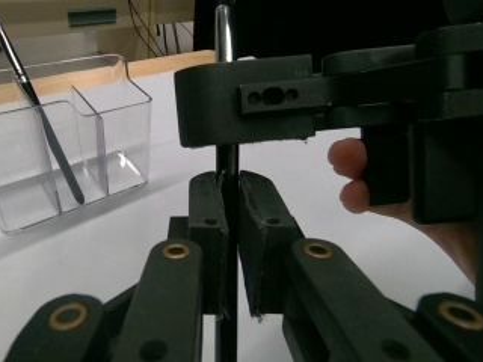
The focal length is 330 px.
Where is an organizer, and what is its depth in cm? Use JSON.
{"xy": [14, 174], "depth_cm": 21.9}
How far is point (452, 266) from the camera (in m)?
0.27
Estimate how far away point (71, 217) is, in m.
0.27
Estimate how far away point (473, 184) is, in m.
0.10
